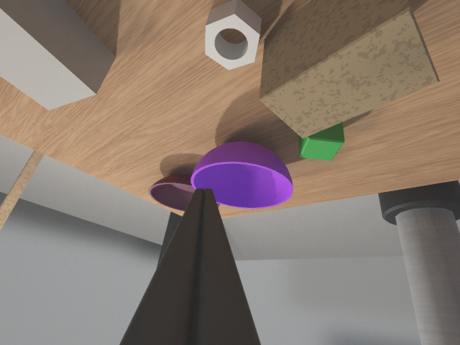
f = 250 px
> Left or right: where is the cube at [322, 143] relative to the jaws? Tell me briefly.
That's right.
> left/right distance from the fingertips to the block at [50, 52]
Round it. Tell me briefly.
9 cm left, approximately.
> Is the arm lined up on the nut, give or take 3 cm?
nope
